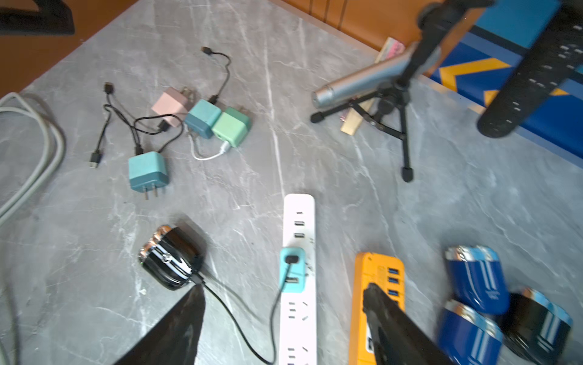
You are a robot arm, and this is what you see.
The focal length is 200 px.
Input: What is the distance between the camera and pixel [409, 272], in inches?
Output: 10.6
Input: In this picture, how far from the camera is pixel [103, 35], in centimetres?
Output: 39.9
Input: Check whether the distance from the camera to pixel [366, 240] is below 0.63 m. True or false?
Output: true
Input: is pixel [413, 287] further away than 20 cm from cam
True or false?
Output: true
